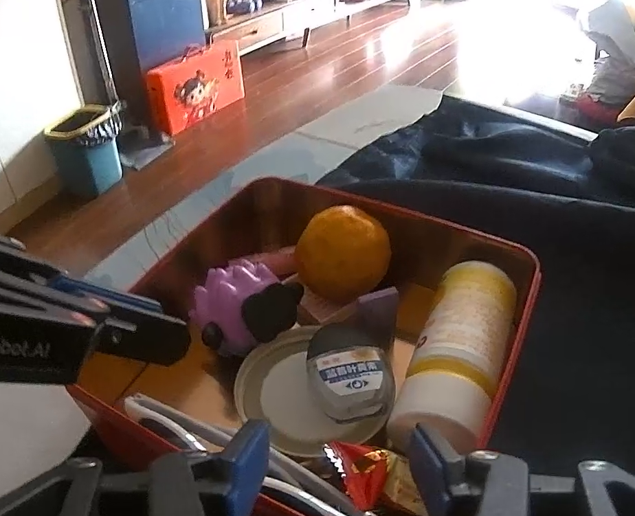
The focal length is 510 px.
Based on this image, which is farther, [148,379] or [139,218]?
[139,218]

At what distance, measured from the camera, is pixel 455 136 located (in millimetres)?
486

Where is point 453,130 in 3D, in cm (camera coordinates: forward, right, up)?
(49.4, 13.5, 13.0)

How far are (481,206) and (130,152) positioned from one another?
1.943 metres

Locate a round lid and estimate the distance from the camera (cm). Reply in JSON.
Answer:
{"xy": [277, 388], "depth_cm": 24.4}

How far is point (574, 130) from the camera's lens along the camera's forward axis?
493mm

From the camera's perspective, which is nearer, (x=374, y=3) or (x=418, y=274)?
(x=418, y=274)

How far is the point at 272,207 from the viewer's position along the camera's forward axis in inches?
13.26

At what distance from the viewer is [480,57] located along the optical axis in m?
3.029

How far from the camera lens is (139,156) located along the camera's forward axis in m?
2.009

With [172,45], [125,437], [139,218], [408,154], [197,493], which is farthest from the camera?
[172,45]

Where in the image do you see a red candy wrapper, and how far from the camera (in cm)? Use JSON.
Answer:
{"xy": [373, 474], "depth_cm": 19.3}

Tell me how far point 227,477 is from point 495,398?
0.445ft

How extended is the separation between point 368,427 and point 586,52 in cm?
296.2

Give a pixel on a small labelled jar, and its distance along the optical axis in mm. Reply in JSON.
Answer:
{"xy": [352, 381], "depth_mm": 225}

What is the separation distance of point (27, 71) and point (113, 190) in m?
0.600

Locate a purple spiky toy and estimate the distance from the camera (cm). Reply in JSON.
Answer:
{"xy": [232, 312], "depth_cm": 25.5}

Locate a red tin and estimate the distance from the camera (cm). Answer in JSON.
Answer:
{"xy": [535, 285], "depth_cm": 24.4}

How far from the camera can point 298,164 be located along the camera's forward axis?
465 mm

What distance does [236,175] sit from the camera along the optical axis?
45.4 cm

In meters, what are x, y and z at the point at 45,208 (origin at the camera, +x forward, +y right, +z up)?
(1.833, -1.078, 0.220)

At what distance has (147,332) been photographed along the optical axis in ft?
0.586
